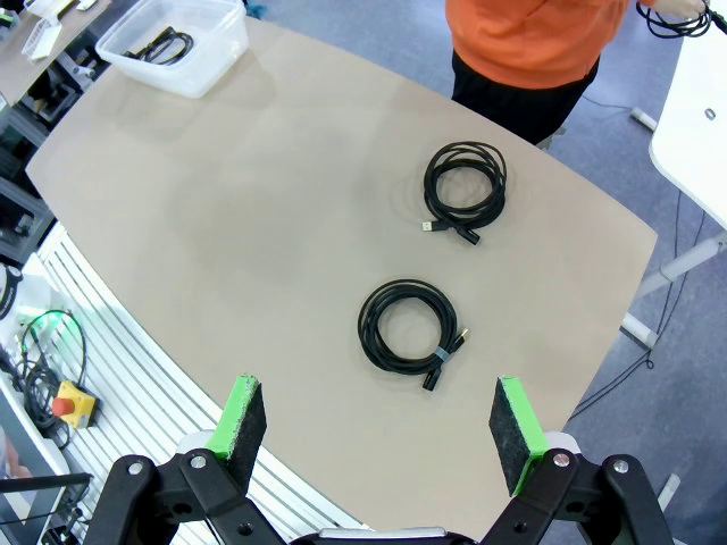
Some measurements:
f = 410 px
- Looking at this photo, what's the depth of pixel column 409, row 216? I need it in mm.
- Approximately 588 mm.
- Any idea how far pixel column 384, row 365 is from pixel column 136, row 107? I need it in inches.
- Approximately 28.5 in.
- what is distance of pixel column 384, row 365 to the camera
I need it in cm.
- Approximately 51.7 cm.
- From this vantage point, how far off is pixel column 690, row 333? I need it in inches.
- Approximately 50.6 in.
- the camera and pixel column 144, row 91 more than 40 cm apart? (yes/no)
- Yes.
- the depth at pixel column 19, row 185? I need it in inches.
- Approximately 61.7 in.
